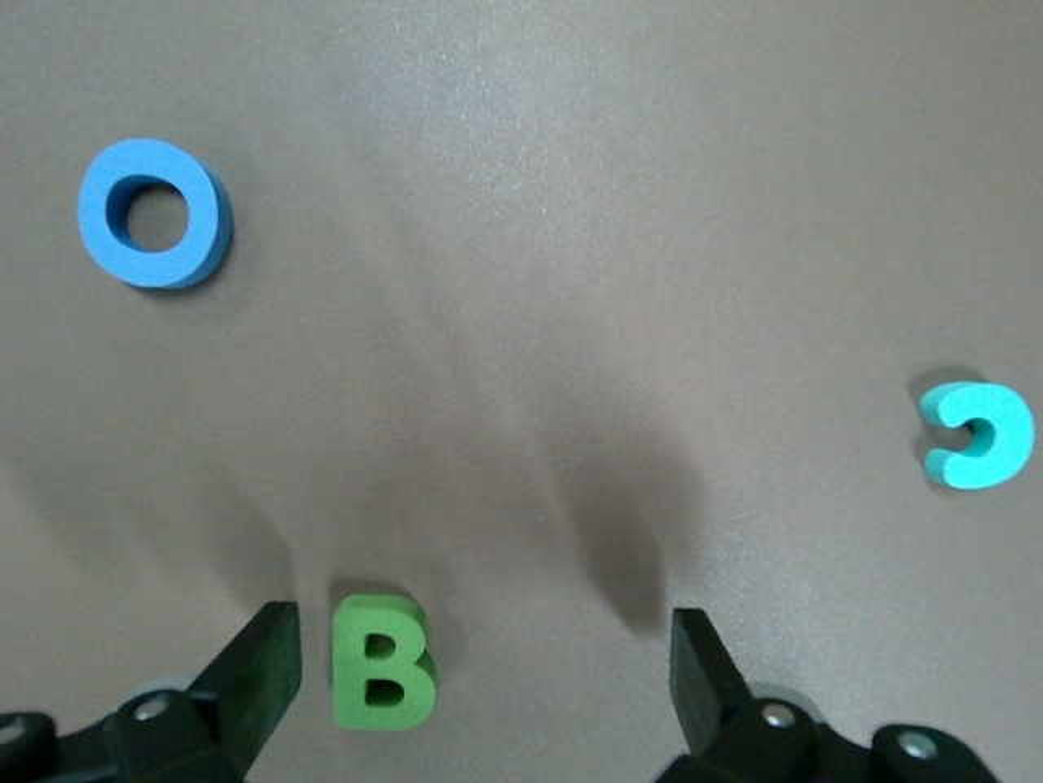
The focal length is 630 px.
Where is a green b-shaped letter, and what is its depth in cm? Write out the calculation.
Pixel: (385, 689)
Opposite edges: (384, 596), (384, 729)
Apparent span = 729 - 596 = 133 px
True span: about 3.2 cm
Depth = focal length * true span / apparent span = 630 * 3.2 / 133 = 15.2 cm
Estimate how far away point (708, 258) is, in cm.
14.8
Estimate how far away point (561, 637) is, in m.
0.157
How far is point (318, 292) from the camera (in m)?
0.148
